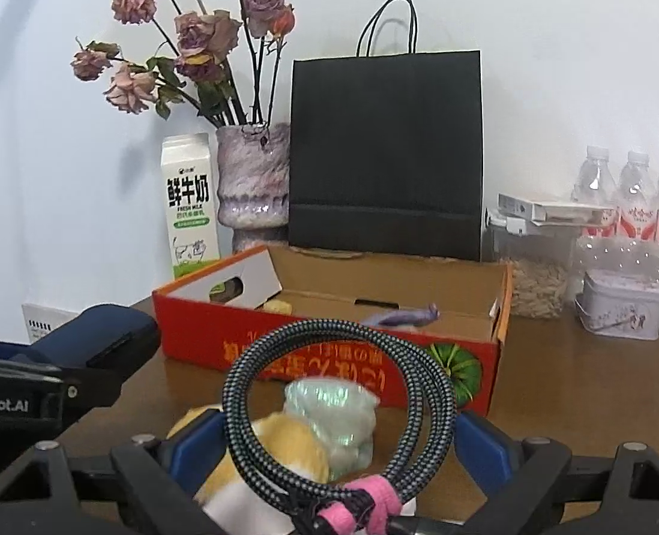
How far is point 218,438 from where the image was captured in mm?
118

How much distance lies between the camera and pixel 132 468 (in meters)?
0.074

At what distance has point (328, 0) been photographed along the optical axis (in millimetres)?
609

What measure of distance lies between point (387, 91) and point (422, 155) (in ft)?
0.301

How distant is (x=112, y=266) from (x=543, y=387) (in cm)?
88.2

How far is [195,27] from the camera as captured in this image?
461 mm

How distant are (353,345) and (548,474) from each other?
27.4 centimetres

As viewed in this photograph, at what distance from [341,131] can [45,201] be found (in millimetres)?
835

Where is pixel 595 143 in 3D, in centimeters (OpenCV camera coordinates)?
(36.7, -18.3, 52.6)

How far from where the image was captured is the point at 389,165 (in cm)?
53.7

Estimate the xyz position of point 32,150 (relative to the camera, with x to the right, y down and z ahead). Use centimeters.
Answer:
(-76.6, -32.2, 94.0)

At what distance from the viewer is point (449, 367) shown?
1.019 ft

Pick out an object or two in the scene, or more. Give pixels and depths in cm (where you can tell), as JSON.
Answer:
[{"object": "tin", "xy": [620, 305], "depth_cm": 44.1}, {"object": "crumpled green wrapper", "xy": [335, 413], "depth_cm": 25.6}, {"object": "yellow-white plush toy", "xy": [281, 449]}]

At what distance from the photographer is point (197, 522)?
5.9 cm

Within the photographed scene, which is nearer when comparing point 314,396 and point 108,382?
point 108,382

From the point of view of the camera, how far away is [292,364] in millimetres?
367

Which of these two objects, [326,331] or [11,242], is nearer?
[326,331]
